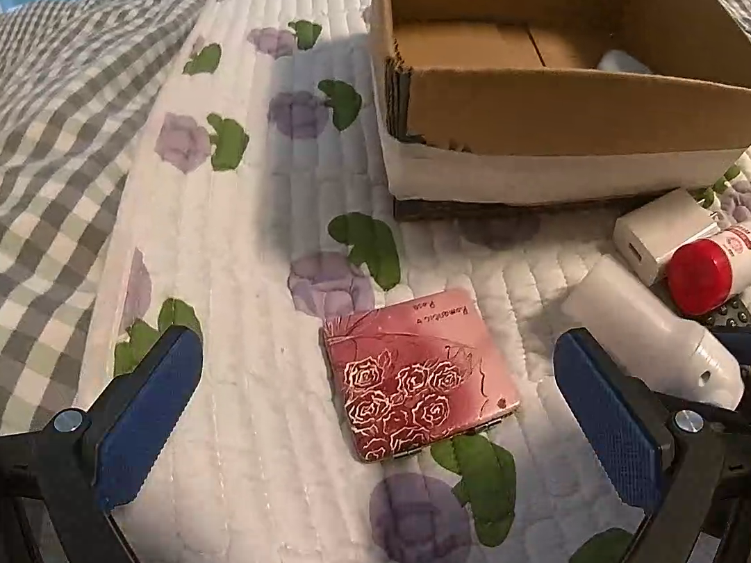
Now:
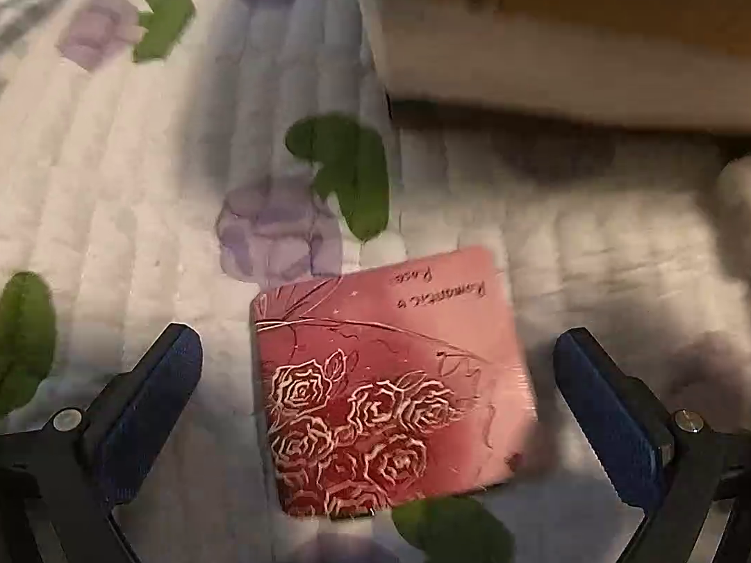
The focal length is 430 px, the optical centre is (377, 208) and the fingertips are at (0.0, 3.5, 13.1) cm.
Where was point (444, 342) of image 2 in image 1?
[448, 340]
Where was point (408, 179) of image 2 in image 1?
[409, 252]
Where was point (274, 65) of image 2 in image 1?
[313, 180]
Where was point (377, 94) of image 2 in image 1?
[385, 200]
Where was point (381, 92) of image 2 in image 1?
[389, 199]
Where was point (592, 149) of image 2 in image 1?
[526, 224]
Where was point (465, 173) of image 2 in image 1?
[444, 246]
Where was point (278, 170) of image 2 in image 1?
[326, 248]
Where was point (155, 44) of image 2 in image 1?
[226, 159]
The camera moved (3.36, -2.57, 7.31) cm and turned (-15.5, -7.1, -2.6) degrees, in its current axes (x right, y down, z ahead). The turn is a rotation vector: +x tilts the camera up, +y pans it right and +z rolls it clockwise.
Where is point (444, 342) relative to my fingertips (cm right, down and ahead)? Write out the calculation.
In image 1: (448, 340)
Lens distortion: small
Without the rotation = (448, 340) rotated by (15.5, 7.1, 2.6) degrees = (496, 226)
Parallax in y = 226 - 342 = -116 px
Pixels from centre = 226 - 208 = 18 px
Depth = (focal length × move down - pixels from centre × move ahead) / parallax = (430 × (-2.57) - 18 × 7.31) / (-116) = (-1105.1 - 131.58) / (-116) = -1236.68 / (-116) = 10.7 cm
Right of the camera ≈ 1.7 cm
Down from the camera ≈ 3.5 cm
From the fingertips = (right, down, depth) - fingertips = (1.7, 3.5, 10.7) - (0.0, 3.5, 13.1) = (1.7, 0.0, -2.4) cm
Between the fingers? yes
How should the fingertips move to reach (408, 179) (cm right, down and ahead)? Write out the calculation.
In image 1: (409, 252)
Lens distortion: small
Without the rotation = (409, 252) rotated by (15.5, 7.1, 2.6) degrees = (465, 137)
Parallax in x = 465 - 408 = 57 px
Pixels from centre = 465 - 377 = 88 px
Depth = (focal length × move right - pixels from centre × move ahead) / parallax = (430 × 3.36 - 88 × 7.31) / 57 = (1444.8 - 643.28) / 57 = 801.52 / 57 = 14.1 cm
Right of the camera = (x - centre x) × depth / focal length = (408 - 377) × 14.1 / 430 = 1.0 cm
Down from the camera = (y - centre y) × depth / focal length = (179 - 208) × 14.1 / 430 = -1.0 cm
From the fingertips = (right, down, depth) - fingertips = (1.0, -1.0, 14.1) - (0.0, 3.5, 13.1) = (1.0, -4.5, 1.0) cm
Between the fingers? no
